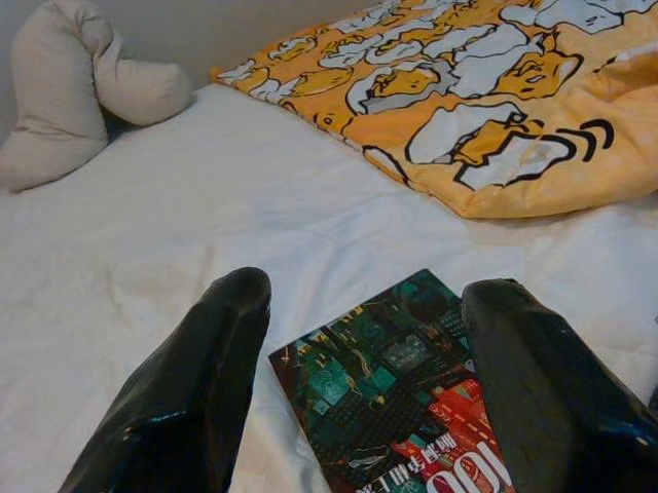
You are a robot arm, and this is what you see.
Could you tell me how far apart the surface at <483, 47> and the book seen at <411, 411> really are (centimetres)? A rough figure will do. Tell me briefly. Between the surface at <483, 47> and the book seen at <411, 411>, the distance is 62cm.
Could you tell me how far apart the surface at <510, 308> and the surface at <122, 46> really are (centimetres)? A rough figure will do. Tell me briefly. Between the surface at <510, 308> and the surface at <122, 46>, the distance is 112cm.
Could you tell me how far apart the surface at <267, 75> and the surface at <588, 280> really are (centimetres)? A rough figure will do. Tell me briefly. Between the surface at <267, 75> and the surface at <588, 280>, the distance is 85cm.
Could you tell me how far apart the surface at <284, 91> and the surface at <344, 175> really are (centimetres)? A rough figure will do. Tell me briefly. Between the surface at <284, 91> and the surface at <344, 175>, the distance is 40cm.
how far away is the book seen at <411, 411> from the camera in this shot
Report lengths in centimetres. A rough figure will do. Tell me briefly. The z-distance from the camera to the book seen at <411, 411> is 26cm.
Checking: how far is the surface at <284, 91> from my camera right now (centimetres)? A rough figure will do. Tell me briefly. The z-distance from the camera to the surface at <284, 91> is 83cm.
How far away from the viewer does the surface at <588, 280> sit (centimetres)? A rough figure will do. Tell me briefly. The surface at <588, 280> lies at roughly 29cm from the camera.
